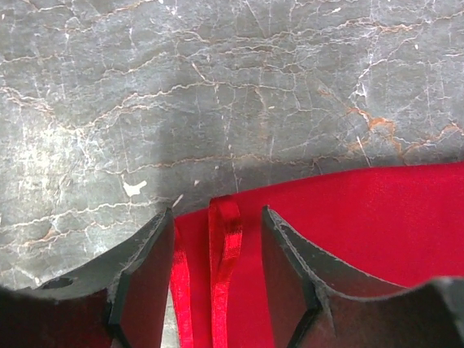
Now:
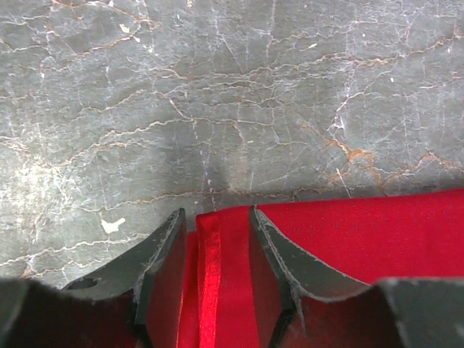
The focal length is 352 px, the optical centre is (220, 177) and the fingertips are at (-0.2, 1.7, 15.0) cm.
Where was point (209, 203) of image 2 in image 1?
[229, 168]
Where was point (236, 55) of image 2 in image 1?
[259, 19]
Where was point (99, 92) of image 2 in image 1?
[122, 54]
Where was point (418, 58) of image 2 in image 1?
[444, 24]
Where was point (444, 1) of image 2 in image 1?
out of view
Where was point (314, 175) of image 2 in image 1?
[335, 143]
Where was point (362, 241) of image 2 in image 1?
[381, 211]
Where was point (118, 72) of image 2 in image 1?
[141, 34]
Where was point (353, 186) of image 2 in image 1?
[374, 155]
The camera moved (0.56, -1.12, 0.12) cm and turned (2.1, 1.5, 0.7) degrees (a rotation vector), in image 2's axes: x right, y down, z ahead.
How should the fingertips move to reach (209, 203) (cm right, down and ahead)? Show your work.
Match in image 1: (229, 168)
Lens distortion: small
Corrected for the turn = (229, 168) rotated by (-2.1, -1.5, -0.7) degrees = (220, 181)
Parallax in y = 181 - 203 = -22 px
Pixels from centre = 181 - 177 = 4 px
Depth = (focal length · move down - pixels from centre · move ahead) / parallax = (352 · (-1.12) - 4 · 0.12) / (-22) = (-394.24 - 0.48) / (-22) = -394.72 / (-22) = 17.9 cm
Right of the camera = (x - centre x) · depth / focal length = (209 - 220) · 17.9 / 352 = -0.6 cm
Down from the camera = (y - centre y) · depth / focal length = (203 - 177) · 17.9 / 352 = 1.3 cm
Offset = (right, down, depth) - fingertips = (-0.6, 1.3, 17.9) - (-0.2, 1.7, 15.0) = (-0.4, -0.4, 2.9) cm
Between the fingers? no
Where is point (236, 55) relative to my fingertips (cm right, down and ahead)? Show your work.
Match in image 1: (259, 19)
Lens distortion: small
Corrected for the turn = (259, 19) rotated by (-2.1, -1.5, -0.7) degrees = (247, 34)
Parallax in y = 34 - 55 = -21 px
Pixels from centre = 34 - 177 = -143 px
Depth = (focal length · move down - pixels from centre · move ahead) / parallax = (352 · (-1.12) - (-143) · 0.12) / (-21) = (-394.24 - (-17.16)) / (-21) = -377.08 / (-21) = 18.0 cm
Right of the camera = (x - centre x) · depth / focal length = (236 - 220) · 18.0 / 352 = 0.8 cm
Down from the camera = (y - centre y) · depth / focal length = (55 - 177) · 18.0 / 352 = -6.2 cm
Offset = (right, down, depth) - fingertips = (0.8, -6.2, 18.0) - (-0.2, 1.7, 15.0) = (1.0, -7.9, 3.0) cm
Between the fingers? no
